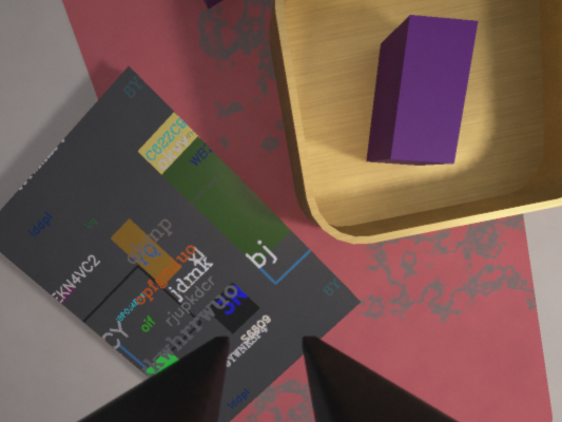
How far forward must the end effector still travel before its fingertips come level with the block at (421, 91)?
101 millimeters
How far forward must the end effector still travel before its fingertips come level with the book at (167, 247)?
125 millimeters
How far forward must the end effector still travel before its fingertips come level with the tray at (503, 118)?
147 millimeters
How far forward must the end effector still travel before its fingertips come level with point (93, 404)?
137 millimeters
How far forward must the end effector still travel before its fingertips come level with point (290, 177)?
143 millimeters
